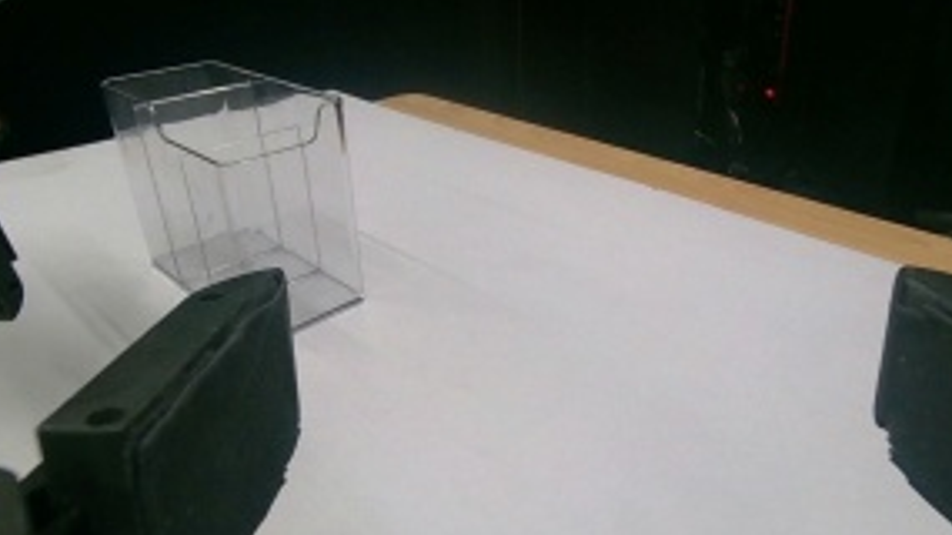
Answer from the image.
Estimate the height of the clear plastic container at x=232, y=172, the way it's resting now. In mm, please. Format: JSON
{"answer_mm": 98}
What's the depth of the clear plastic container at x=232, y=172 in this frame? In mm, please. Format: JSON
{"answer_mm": 293}
